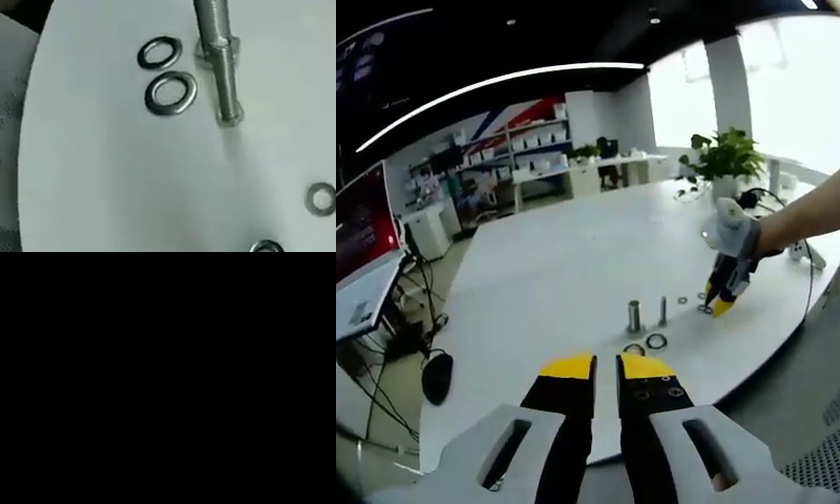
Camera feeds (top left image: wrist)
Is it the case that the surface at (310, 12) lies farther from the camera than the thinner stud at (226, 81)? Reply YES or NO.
YES.

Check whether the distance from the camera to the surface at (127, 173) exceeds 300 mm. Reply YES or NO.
NO.

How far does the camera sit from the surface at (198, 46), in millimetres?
187 mm.

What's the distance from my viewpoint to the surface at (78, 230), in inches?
5.8 in.

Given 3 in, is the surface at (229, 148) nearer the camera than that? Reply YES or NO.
NO.

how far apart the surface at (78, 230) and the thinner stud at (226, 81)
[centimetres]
12.1 cm.

